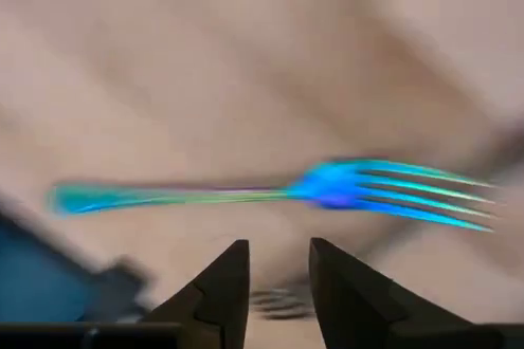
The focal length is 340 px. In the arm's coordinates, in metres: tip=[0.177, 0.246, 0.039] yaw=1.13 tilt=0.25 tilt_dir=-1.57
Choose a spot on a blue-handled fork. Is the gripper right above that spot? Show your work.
Blue-handled fork: at (348, 184)
Where the gripper would land: (299, 186)
Gap right in the image: about 0.021 m
Gap up in the image: about 0.002 m
Image right, in the arm's axes = (cos(yaw), sin(yaw)) = (cos(1.13), sin(1.13)) = (0.427, 0.904)
Image up, in the arm's axes = (-sin(yaw), cos(yaw)) = (-0.904, 0.427)
Move = gap right * image right + gap up * image up = 0.021 * (0.427, 0.904) + 0.002 * (-0.904, 0.427) = (0.007, 0.020) m
Goal = tip + move = (0.177, 0.246) + (0.007, 0.020) = (0.184, 0.266) m
Distance to move = sqrt(0.007^2 + 0.020^2) = 0.021 m
Lined up (within 0.02 m)? 0.021 >= 0.02, so no
